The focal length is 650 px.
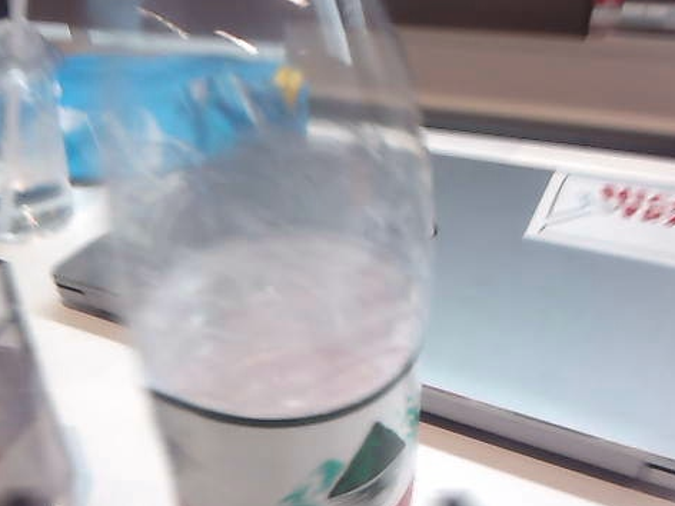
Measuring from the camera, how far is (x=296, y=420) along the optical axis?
11.5 cm

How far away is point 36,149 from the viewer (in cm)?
38.9

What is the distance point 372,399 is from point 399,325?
15 millimetres

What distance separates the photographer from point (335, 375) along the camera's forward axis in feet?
0.370

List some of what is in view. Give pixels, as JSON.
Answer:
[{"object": "mineral water bottle", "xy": [281, 350]}]

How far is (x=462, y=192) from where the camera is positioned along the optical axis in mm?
404

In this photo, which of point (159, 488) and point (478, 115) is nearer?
point (159, 488)

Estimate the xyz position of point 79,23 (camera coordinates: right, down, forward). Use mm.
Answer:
(-317, -282, 790)

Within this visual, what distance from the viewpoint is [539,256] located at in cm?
34.3

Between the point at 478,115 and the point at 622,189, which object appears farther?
the point at 478,115

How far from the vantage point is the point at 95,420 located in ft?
0.929

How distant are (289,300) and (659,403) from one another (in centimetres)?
20.9

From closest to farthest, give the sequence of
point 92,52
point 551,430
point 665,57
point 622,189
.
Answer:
point 551,430 → point 622,189 → point 665,57 → point 92,52

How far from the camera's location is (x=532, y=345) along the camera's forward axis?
286 millimetres

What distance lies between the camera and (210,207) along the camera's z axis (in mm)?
96

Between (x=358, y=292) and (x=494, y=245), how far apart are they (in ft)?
0.849

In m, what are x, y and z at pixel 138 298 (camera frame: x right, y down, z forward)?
(-0.034, 0.008, 0.111)

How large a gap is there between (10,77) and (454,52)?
37.3 centimetres
